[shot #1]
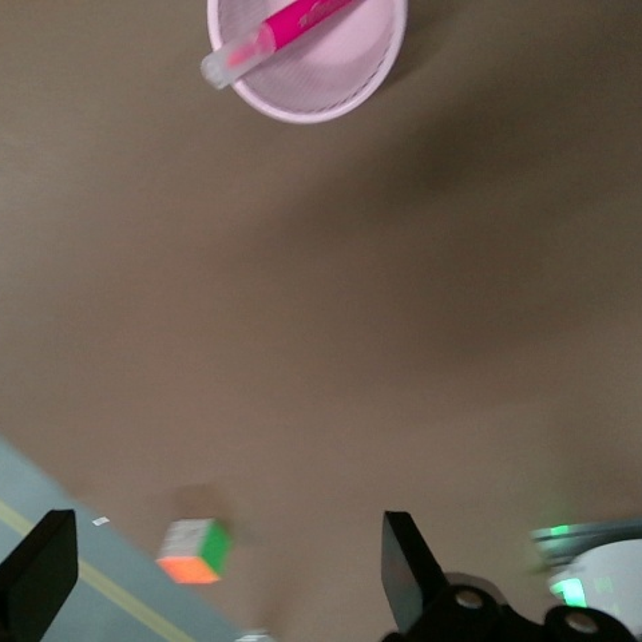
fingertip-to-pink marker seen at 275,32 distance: 219 mm
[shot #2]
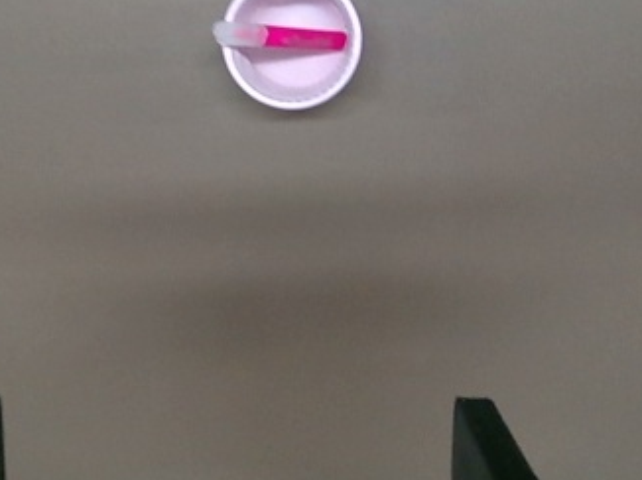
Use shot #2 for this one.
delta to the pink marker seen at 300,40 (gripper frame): Right 24 mm / up 90 mm / forward 376 mm
